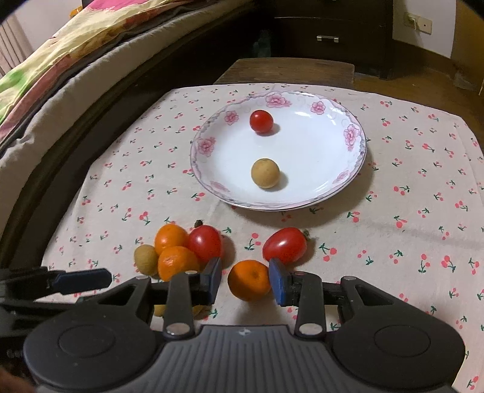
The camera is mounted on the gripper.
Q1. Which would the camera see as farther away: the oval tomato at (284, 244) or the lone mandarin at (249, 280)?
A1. The oval tomato.

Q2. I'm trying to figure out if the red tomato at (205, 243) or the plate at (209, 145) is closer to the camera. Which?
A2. It's the red tomato.

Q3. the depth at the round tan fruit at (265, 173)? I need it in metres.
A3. 0.208 metres from the camera.

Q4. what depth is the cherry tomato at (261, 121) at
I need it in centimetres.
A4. The camera is 25.3 centimetres from the cherry tomato at (261, 121).

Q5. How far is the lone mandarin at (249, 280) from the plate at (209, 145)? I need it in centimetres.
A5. Roughly 17.5 centimetres in a straight line.

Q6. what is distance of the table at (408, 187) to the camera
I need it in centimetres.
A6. I'd estimate 19.1 centimetres.

